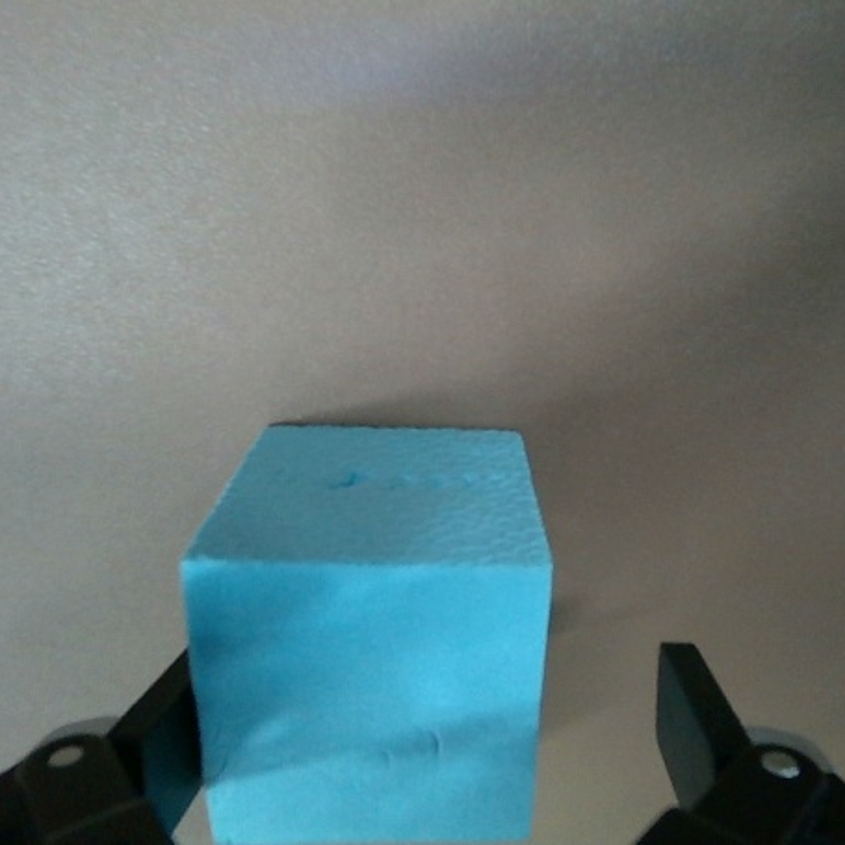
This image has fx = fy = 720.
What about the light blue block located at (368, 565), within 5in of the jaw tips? Yes.
